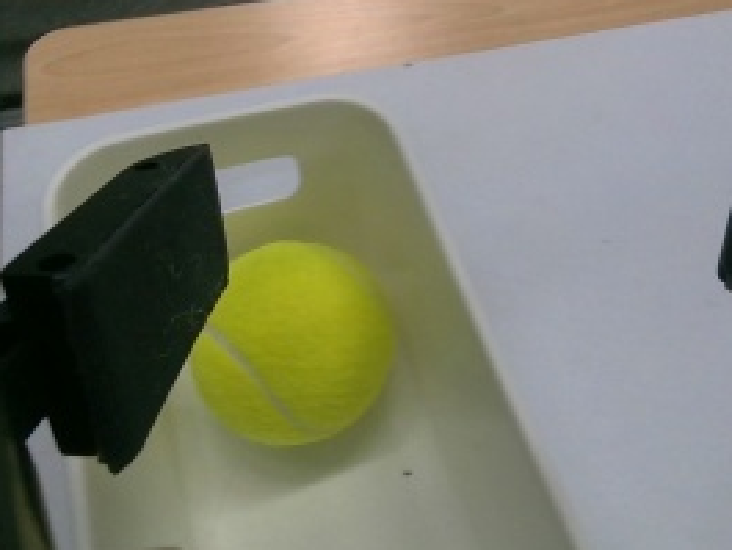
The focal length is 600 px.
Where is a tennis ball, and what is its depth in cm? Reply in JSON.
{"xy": [296, 344], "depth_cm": 17.5}
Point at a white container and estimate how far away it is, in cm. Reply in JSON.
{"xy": [418, 487], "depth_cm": 21.4}
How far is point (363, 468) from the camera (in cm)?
21.7
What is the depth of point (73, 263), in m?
0.066
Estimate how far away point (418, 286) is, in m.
0.183
